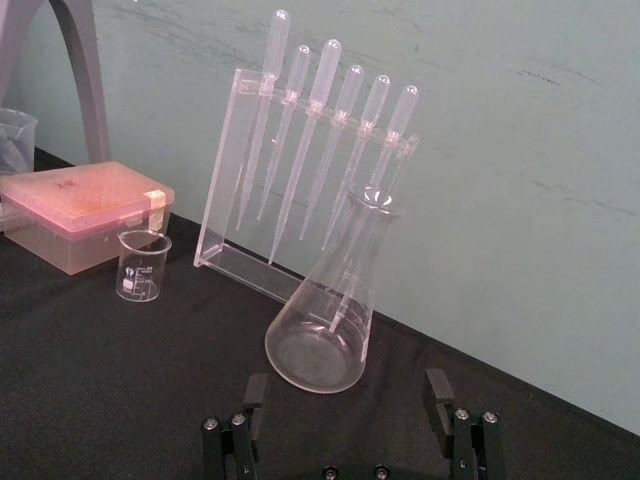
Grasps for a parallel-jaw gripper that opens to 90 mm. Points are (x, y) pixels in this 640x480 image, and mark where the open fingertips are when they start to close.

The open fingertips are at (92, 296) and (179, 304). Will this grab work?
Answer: No

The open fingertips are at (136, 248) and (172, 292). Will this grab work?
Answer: Yes

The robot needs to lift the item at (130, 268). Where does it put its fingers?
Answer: [[100, 267], [179, 274]]

